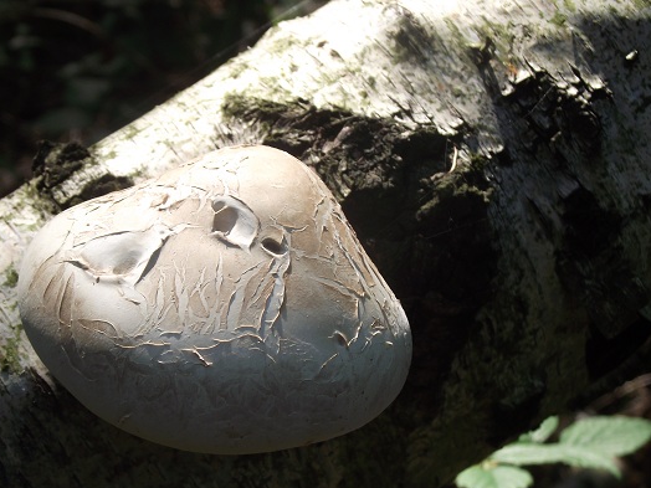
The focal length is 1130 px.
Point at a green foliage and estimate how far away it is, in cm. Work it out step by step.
Position in the image: (495, 483)
Edge pixels: (455, 481), (529, 486)
Span in pixels = sqrt((529 - 455)^2 + (486 - 481)^2) = 74 px
Actual span ≈ 2.9 cm
Distance = focal length * actual span / span in pixels = 1130 * 2.9 / 74 = 44.3 cm
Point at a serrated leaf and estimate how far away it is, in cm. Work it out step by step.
Position in the image: (554, 456)
Edge pixels: (493, 453), (614, 461)
Span in pixels = sqrt((614 - 493)^2 + (461 - 453)^2) = 121 px
Actual span ≈ 4.9 cm
Distance = focal length * actual span / span in pixels = 1130 * 4.9 / 121 = 45.8 cm
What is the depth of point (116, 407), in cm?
32.1
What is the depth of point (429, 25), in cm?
38.5
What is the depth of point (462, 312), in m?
0.36
